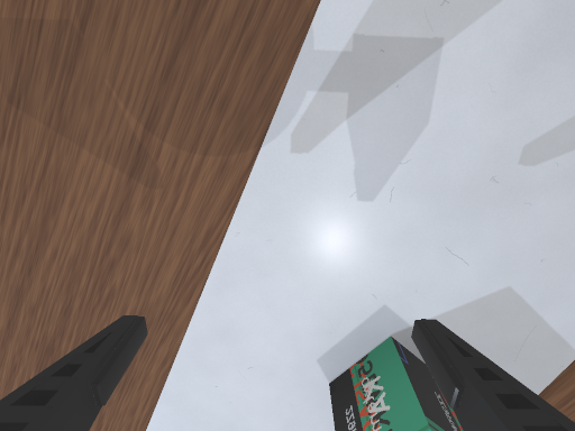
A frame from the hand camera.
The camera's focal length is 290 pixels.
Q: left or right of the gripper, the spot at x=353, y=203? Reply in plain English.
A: Right, I think.
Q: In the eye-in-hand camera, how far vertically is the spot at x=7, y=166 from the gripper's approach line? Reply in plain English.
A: About 3.7 cm up.
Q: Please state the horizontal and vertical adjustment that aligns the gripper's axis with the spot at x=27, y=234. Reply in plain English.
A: 12.9 cm left and 0.3 cm up in the gripper frame.
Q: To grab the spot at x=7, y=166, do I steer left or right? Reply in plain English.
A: left
